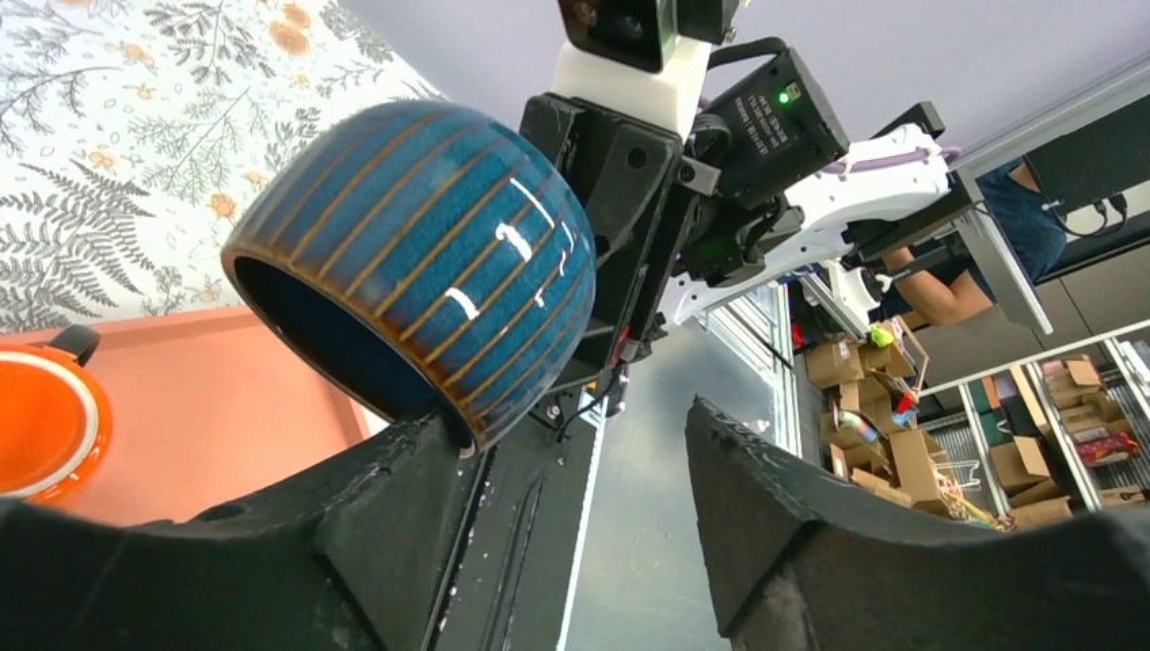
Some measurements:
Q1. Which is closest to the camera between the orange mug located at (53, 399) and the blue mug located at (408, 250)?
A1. blue mug

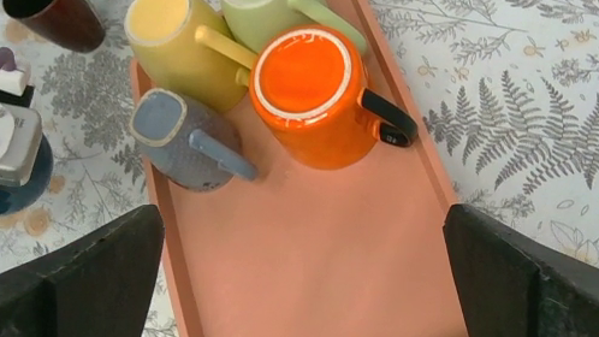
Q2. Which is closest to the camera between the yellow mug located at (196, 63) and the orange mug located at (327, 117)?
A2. orange mug

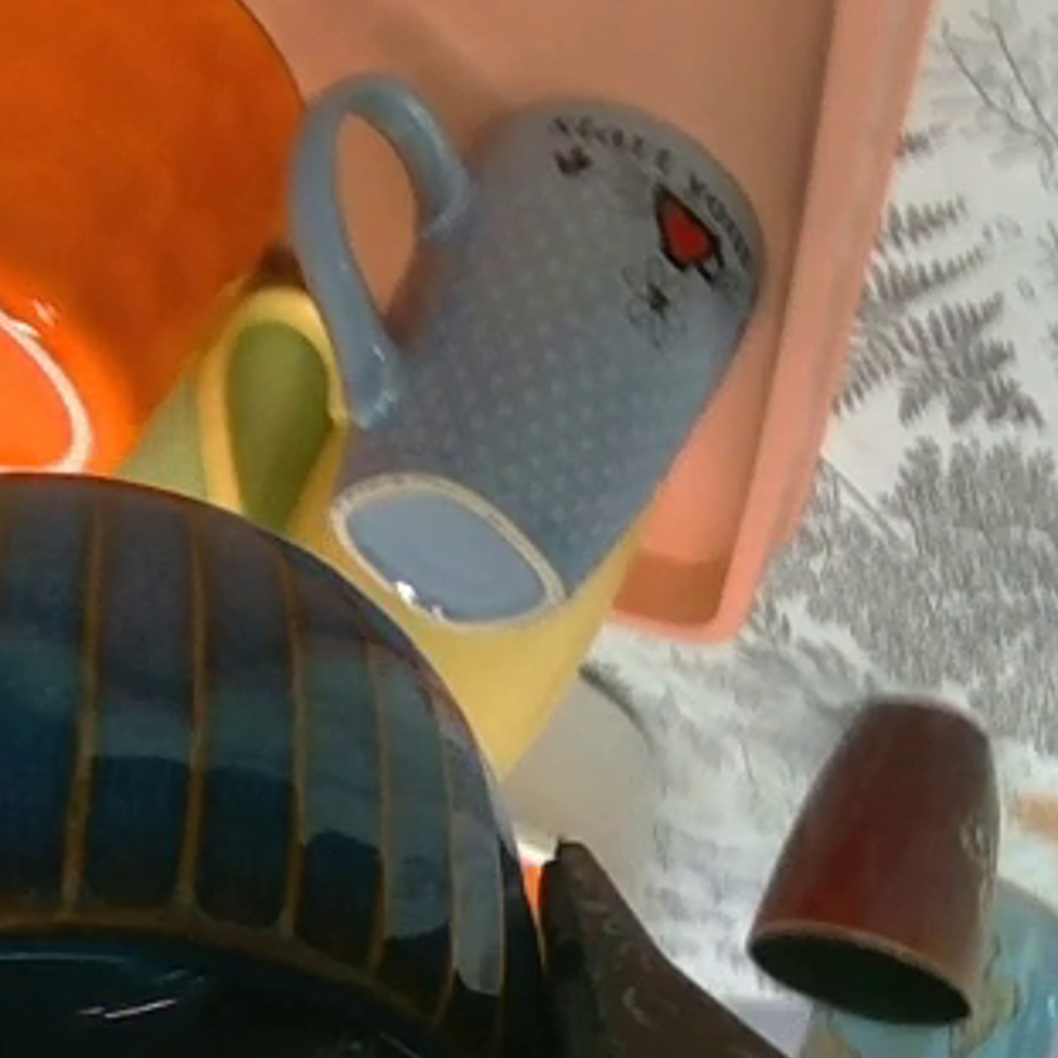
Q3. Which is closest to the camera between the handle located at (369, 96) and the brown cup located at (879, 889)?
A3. handle

